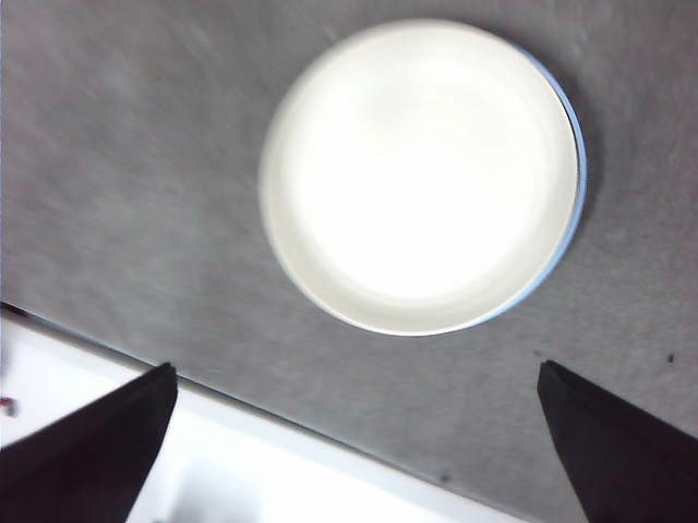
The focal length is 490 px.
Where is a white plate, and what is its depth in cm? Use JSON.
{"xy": [422, 180], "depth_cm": 34.4}
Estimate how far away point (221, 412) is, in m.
0.413
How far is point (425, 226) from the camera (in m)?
0.344
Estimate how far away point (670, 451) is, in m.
0.080
